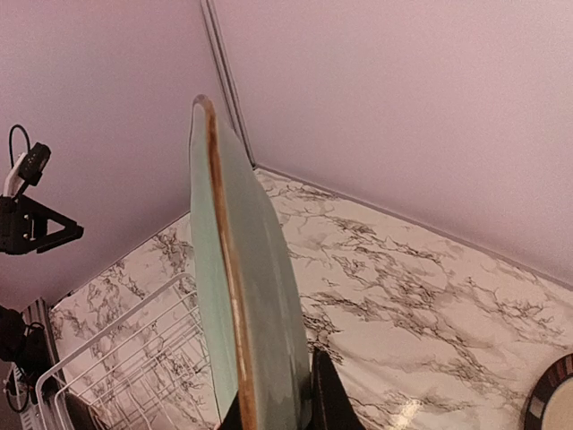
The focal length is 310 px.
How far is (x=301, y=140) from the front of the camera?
739mm

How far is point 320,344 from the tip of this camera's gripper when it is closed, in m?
0.37

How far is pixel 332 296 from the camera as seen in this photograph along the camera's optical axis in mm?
491

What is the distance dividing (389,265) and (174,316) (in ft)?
1.30

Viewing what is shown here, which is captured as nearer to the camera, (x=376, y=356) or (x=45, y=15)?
(x=376, y=356)

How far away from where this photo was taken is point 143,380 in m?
0.42

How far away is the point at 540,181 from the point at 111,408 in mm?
768

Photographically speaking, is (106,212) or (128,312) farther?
(106,212)

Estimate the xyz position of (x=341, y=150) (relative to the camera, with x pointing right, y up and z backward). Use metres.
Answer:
(0.136, 0.138, -0.659)

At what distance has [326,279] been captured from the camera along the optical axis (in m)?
0.52

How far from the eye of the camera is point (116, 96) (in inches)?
24.33

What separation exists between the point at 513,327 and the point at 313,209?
474mm

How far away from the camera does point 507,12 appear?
275mm

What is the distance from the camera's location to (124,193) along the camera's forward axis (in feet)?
2.33

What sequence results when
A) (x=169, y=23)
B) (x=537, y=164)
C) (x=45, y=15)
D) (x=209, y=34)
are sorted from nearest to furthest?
(x=537, y=164), (x=45, y=15), (x=169, y=23), (x=209, y=34)

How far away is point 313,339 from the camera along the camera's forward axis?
43.7 centimetres

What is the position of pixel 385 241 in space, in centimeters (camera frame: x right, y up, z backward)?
(20.3, -5.4, -56.7)

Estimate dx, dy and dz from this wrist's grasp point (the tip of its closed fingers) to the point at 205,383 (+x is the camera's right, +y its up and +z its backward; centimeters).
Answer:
(-11.1, -20.2, -30.9)

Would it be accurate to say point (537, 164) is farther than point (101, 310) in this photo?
No

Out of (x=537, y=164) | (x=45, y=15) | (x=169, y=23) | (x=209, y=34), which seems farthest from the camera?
(x=209, y=34)

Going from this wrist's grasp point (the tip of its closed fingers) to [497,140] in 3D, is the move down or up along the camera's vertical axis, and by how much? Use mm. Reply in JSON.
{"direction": "up", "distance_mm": 166}

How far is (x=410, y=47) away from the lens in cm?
41.8

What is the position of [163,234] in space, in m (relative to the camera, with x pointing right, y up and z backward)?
(-0.289, -0.053, -0.731)

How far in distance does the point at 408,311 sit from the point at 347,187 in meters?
0.35

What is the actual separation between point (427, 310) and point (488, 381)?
151mm

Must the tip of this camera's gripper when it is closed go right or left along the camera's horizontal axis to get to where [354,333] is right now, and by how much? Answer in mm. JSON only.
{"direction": "right", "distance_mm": 110}

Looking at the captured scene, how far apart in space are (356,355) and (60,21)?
0.85 metres
